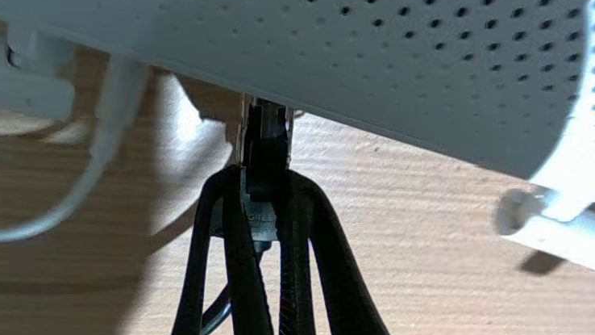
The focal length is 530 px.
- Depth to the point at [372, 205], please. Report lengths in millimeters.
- 169 mm
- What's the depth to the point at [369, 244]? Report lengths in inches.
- 7.0 in
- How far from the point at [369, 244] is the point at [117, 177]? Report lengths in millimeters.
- 85 mm
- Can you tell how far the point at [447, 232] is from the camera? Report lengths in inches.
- 7.2 in
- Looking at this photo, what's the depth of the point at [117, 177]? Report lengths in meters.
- 0.147 m
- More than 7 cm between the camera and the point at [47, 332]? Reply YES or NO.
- YES
